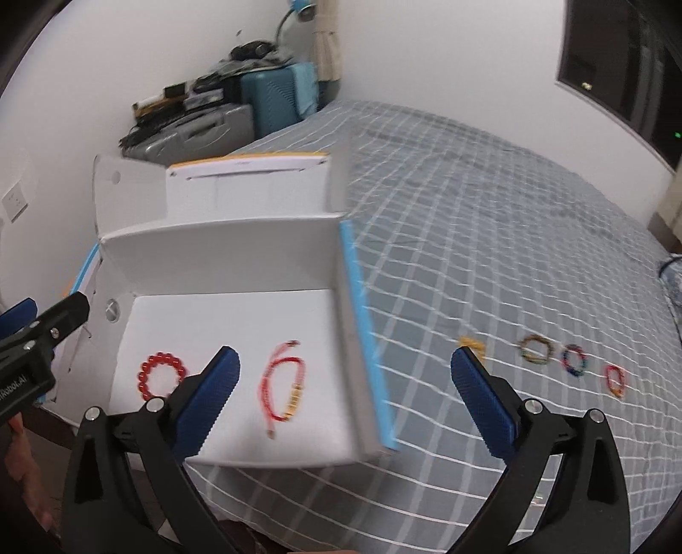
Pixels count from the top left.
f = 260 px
Q: From the camera's point of view, is the spot at x=423, y=89 or the spot at x=183, y=100 farther away?
A: the spot at x=423, y=89
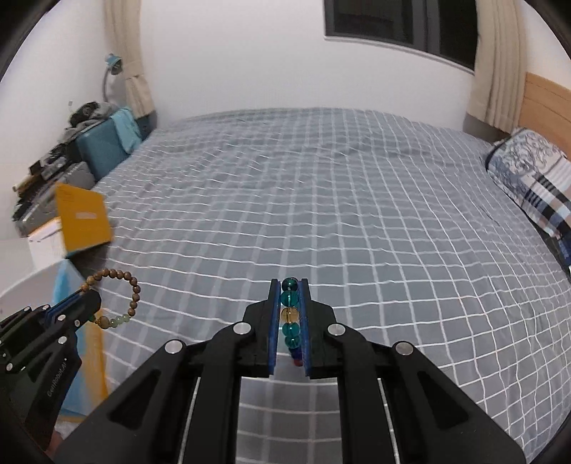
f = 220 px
Q: From the camera's point of view, is the spot at x=396, y=152 or the spot at x=204, y=101 farther away?
A: the spot at x=204, y=101
